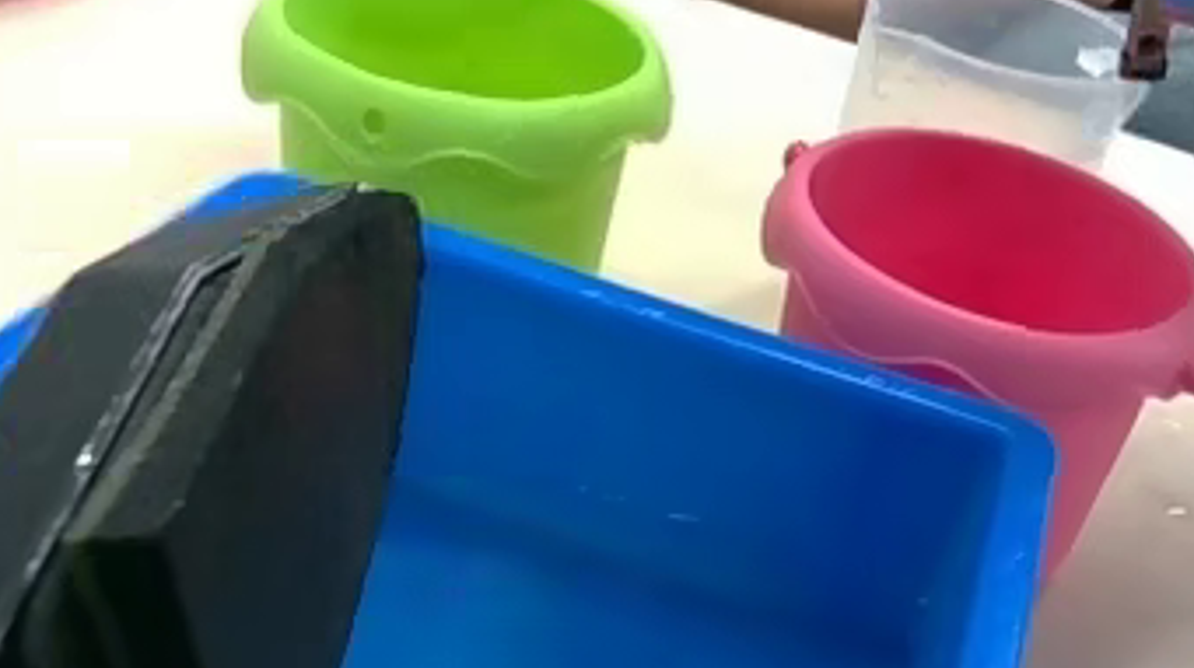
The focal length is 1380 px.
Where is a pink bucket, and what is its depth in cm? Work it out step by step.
Pixel: (947, 257)
Endpoints: (825, 145), (1133, 420)
Size in the image = sqrt((1133 - 825)^2 + (420 - 145)^2) = 413 px
True size ≈ 10.3 cm
Distance from the camera = focal length * true size / size in the image = 1380 * 10.3 / 413 = 34.4 cm
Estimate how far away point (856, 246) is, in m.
0.365
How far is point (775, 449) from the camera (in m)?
0.302
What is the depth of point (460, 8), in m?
0.392
